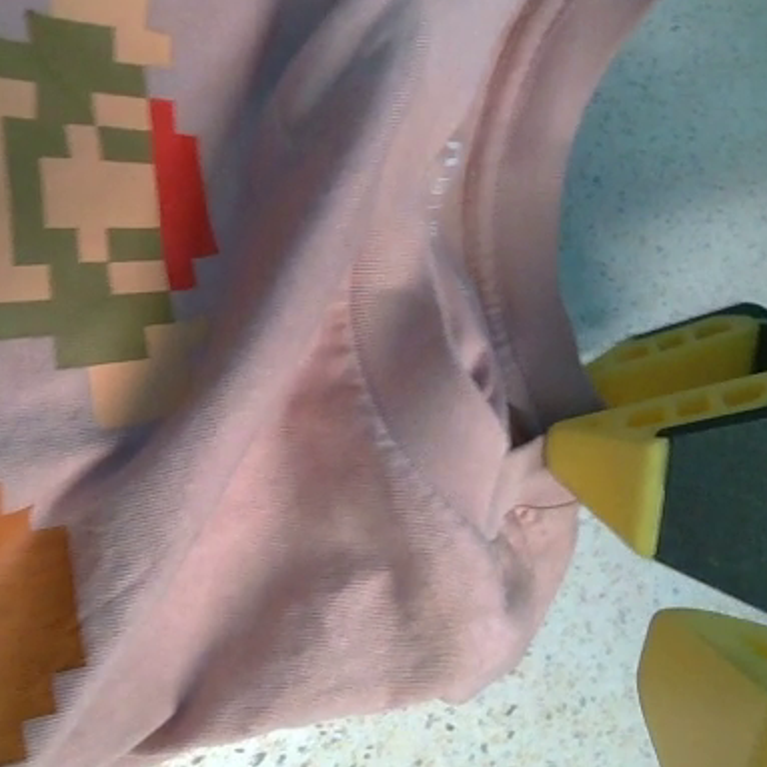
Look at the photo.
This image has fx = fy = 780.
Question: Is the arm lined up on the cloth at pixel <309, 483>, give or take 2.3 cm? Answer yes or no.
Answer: No

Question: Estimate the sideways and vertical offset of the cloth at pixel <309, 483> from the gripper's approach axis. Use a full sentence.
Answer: The in-plane displacement from the gripper axis to the cloth at pixel <309, 483> amounts to 0.2 cm right and 4.1 cm down.

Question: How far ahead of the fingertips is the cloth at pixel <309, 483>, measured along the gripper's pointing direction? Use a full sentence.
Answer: Moving straight along its axis, the tool tip reaches the level of the cloth at pixel <309, 483> after 9.0 cm.

